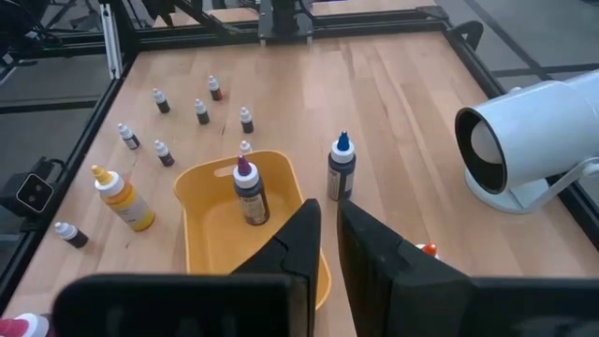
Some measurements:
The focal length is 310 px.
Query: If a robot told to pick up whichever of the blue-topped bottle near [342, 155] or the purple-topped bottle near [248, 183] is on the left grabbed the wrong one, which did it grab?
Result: the blue-topped bottle
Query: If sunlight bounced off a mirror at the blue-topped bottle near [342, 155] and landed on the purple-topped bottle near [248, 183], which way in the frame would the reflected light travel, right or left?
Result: left
